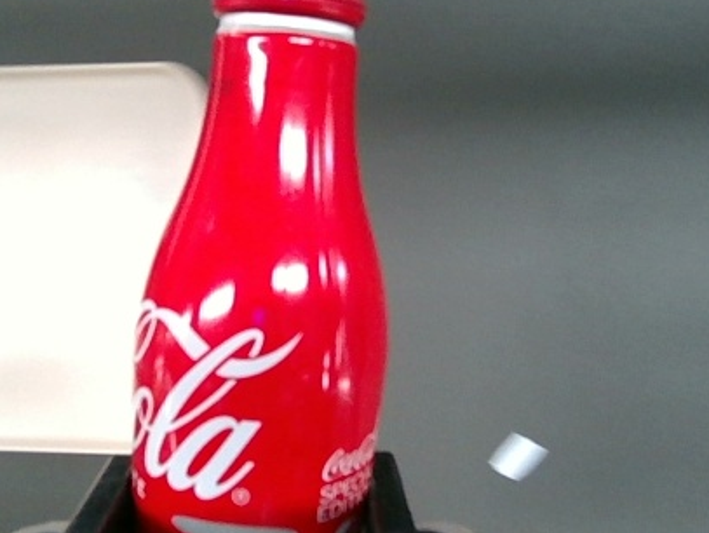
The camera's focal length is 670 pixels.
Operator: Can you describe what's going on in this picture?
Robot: A shiny red Coca-Cola bottle with a red cap fills the middle of the view, with dark gripper parts visible at the bottom. Behind it on the left is a pale, cream-coloured tray with rounded corners. The background is a plain grey surface with a small white piece lying on the right.
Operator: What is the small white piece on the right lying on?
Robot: The grey surface
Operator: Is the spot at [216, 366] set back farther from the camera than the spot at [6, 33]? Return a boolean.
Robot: False
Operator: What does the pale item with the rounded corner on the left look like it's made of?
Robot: It seems to be made of smooth plastic.
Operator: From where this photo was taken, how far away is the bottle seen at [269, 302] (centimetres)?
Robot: About 11.4cm.
